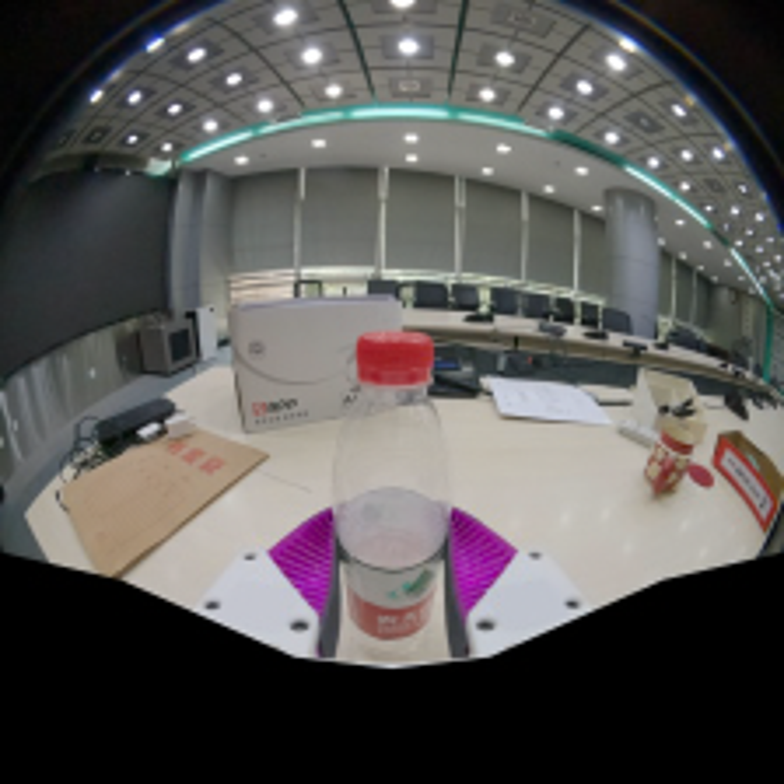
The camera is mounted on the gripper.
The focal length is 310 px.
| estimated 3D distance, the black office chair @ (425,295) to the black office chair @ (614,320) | 278.0 cm. |
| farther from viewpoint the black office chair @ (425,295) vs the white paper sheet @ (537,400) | The black office chair. |
